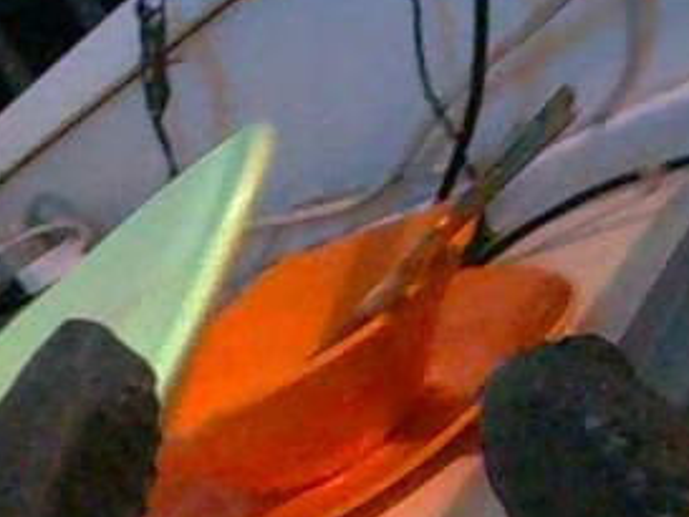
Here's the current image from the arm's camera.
<question>How far is the spot at pixel (614, 475) located from the utensil near (480, 195)?</question>
<answer>It's about 28.4 cm.</answer>
<question>Along the viewing direction, how far away is the utensil near (480, 195)?</question>
<answer>It's 35.7 cm away.</answer>
<question>Estimate the true distance between the orange plate near (465, 356) and the spot at pixel (465, 94).</question>
<answer>Somewhere around 18.0 cm.</answer>
<question>How far does the camera sit from the orange plate near (465, 356)?</question>
<answer>41.0 cm, roughly.</answer>
<question>How far off is the spot at pixel (634, 223) from whoever took this picture?</question>
<answer>Estimated at 47.6 cm.</answer>
<question>Give me the range from the camera to the spot at pixel (465, 94).</question>
<answer>That's 53.7 cm.</answer>
<question>Please determine how far apart the spot at pixel (634, 223) and the spot at pixel (261, 427) are.</question>
<answer>Somewhere around 22.0 cm.</answer>
<question>Order the spot at pixel (614, 475) and the spot at pixel (3, 26) by distance to the camera: which is closest?</question>
<answer>The spot at pixel (614, 475), it seems.</answer>
